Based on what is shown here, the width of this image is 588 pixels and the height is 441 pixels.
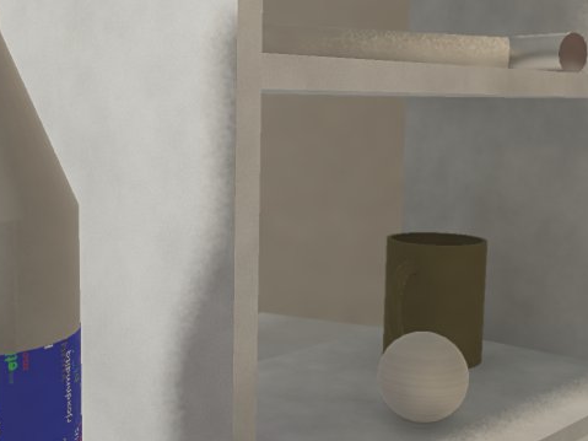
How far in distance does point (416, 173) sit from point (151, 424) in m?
0.513

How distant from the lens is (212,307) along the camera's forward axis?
393 millimetres

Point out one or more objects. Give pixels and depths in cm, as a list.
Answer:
- ball (422,376): 60.6 cm
- mug (436,289): 74.9 cm

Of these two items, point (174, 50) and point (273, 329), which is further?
point (273, 329)

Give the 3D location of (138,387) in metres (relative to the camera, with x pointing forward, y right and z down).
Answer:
(0.428, -0.069, 0.073)

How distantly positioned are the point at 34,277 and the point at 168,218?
0.146 metres

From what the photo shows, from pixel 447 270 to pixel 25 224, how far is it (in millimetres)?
525

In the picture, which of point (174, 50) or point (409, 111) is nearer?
point (174, 50)

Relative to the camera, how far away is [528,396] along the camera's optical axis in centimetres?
69.7

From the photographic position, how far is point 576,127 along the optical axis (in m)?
0.789

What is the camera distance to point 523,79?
54.5 centimetres

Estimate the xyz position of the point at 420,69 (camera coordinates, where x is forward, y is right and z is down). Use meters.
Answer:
(0.468, 0.059, -0.071)

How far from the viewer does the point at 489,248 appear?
2.781 feet

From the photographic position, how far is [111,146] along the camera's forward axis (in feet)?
1.399

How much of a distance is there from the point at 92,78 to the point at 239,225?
0.105 m

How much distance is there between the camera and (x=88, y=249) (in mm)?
443

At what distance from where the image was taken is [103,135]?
42.9 centimetres
